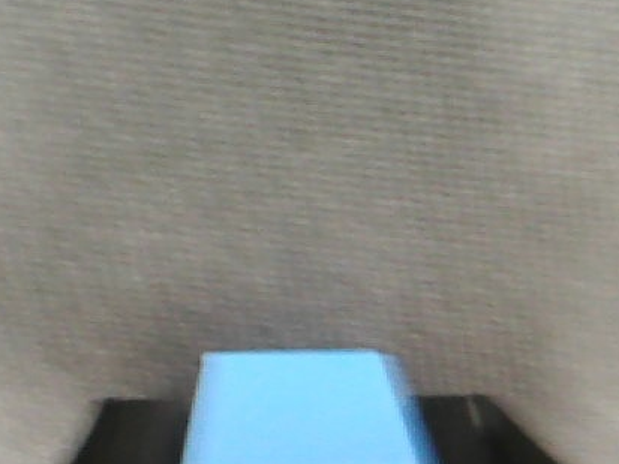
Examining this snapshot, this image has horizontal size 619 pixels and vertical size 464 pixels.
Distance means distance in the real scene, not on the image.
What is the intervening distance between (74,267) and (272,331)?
3.3cm

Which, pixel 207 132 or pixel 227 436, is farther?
pixel 207 132

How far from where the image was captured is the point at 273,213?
0.115 meters

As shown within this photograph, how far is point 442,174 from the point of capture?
11.4cm

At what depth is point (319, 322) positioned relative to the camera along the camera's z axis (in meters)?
0.120

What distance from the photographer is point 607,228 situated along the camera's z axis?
0.385 feet

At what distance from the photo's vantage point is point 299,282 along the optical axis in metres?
0.118

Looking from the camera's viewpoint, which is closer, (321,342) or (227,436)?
(227,436)

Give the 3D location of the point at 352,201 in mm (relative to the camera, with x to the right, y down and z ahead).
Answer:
(7, -5, 115)

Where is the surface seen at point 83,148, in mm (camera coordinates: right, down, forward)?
(-34, -12, 110)

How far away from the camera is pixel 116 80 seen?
10.8cm

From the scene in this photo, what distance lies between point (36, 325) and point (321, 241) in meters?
0.047

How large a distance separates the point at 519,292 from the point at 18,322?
0.080 meters

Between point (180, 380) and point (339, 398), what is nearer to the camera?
point (339, 398)

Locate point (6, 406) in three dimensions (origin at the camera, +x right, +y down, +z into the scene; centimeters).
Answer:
(-4.9, 2.9, 12.0)

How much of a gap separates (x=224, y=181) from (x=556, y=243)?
53 millimetres

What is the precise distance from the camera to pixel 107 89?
108mm

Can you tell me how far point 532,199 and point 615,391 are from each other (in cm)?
3.7

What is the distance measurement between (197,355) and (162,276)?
1.5cm

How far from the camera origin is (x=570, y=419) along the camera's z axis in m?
0.126

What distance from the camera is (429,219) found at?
11.6 centimetres
